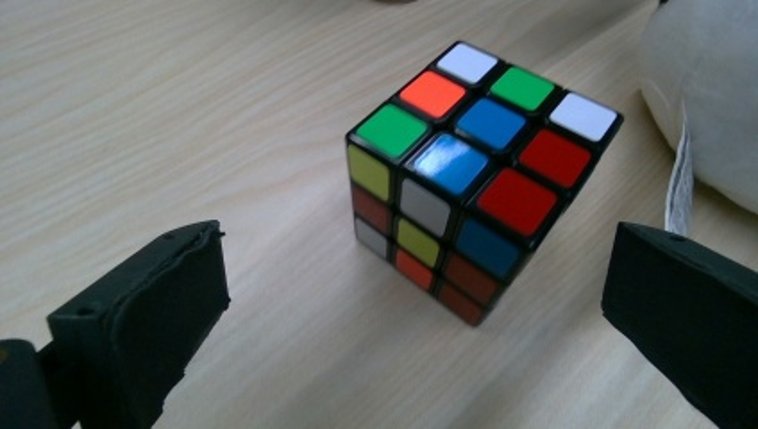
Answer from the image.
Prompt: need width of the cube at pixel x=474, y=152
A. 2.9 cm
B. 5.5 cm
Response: B. 5.5 cm

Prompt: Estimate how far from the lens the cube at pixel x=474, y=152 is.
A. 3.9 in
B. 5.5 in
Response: A. 3.9 in

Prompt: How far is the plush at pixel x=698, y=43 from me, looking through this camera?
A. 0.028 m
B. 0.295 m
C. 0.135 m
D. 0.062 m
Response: C. 0.135 m

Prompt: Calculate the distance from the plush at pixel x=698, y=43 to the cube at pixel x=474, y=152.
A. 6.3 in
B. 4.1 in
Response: B. 4.1 in

